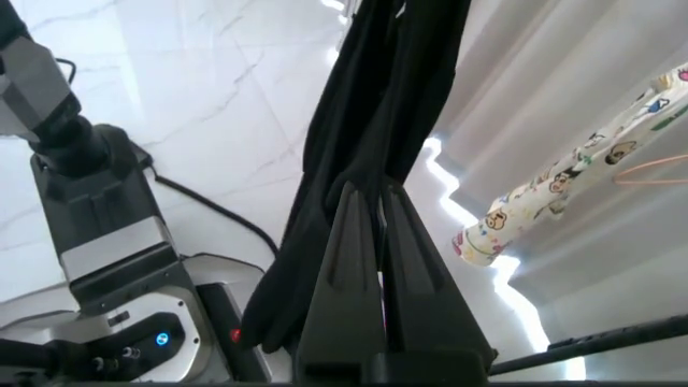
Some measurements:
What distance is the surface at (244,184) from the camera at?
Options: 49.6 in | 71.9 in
49.6 in
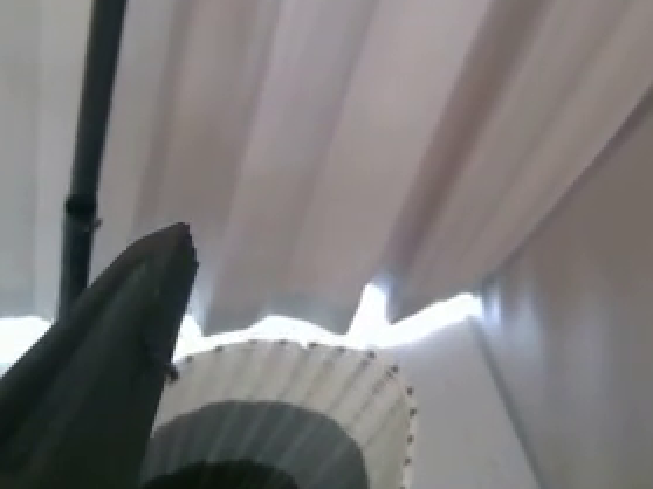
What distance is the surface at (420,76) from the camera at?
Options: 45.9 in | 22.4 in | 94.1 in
45.9 in
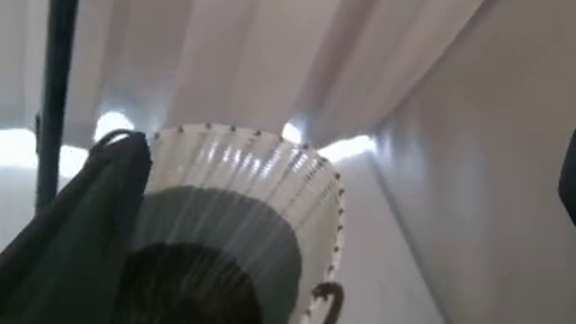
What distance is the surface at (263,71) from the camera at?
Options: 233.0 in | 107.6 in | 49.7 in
49.7 in
